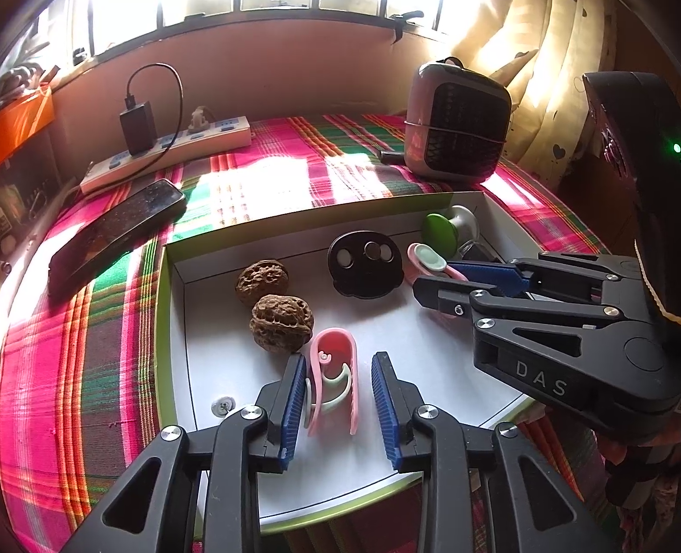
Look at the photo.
distant one of point (328, 431), point (165, 155): Point (165, 155).
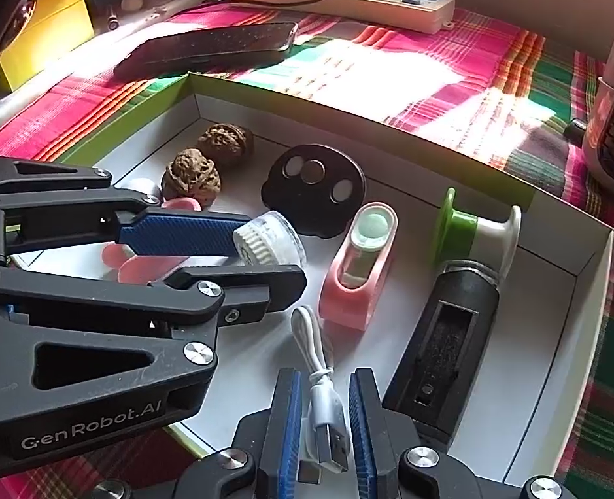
distant one of point (79, 425), point (94, 268): Point (94, 268).
